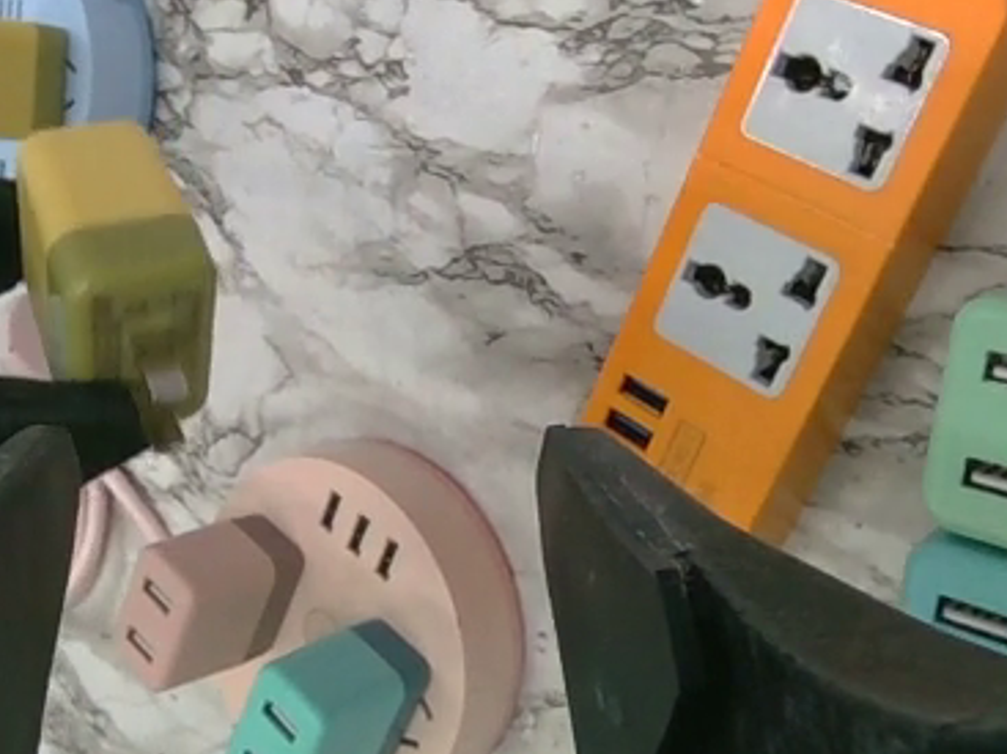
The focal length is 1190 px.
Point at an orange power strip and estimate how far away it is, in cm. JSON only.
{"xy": [893, 45], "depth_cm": 23.9}
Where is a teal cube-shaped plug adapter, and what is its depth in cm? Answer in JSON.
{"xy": [336, 689], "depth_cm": 30.7}
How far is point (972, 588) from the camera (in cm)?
19.5
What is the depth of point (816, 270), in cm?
25.5
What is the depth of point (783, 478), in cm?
26.3
